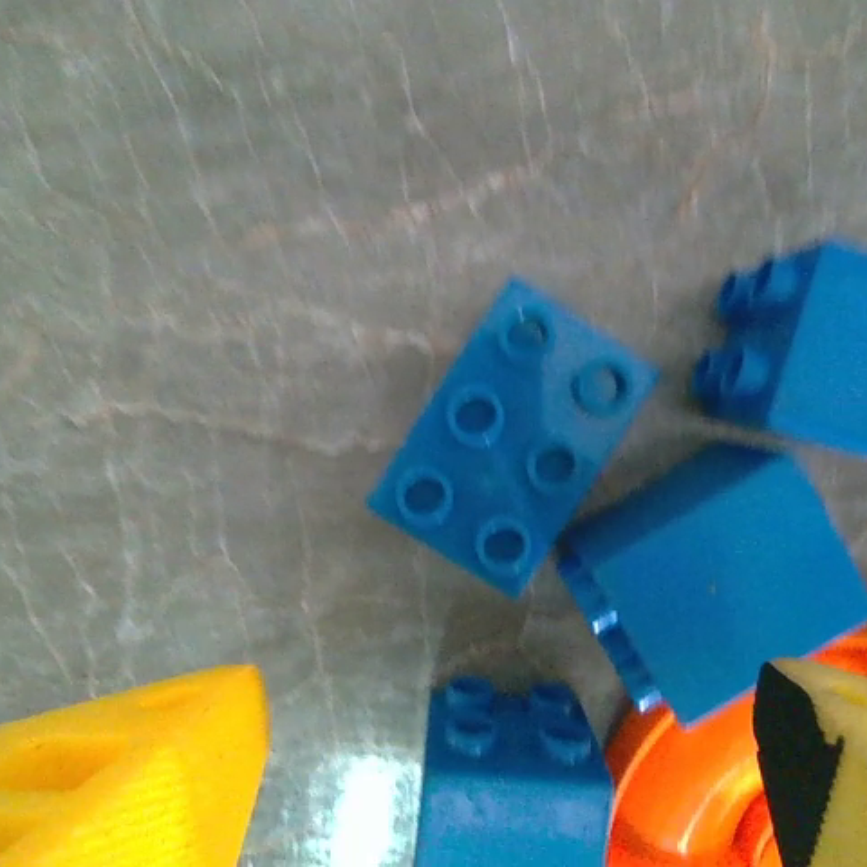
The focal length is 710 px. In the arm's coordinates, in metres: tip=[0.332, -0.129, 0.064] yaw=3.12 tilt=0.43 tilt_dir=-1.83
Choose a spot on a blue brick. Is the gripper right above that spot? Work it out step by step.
Blue brick: pixel (513, 752)
Where the gripper would land: (479, 596)
Error right in the picture ≈ 0.004 m
Error up in the picture ≈ -0.021 m
Picture right, in the arm's axes = (cos(yaw), sin(yaw)) = (cos(3.12), sin(3.12)) = (-1.000, 0.022)
Picture up, in the arm's axes = (-sin(yaw), cos(yaw)) = (-0.022, -1.000)
Move = error right × picture right + error up × picture up = 0.004 × (-1.000, 0.022) + (-0.021) × (-0.022, -1.000) = (-0.004, 0.021) m
New position = tip + move = (0.332, -0.129) + (-0.004, 0.021) = (0.328, -0.108) m
Distance to move = √((-0.004)² + 0.021²) = 0.021 m
Lined up (within 0.02 m)? 0.021 ≥ 0.02, so no
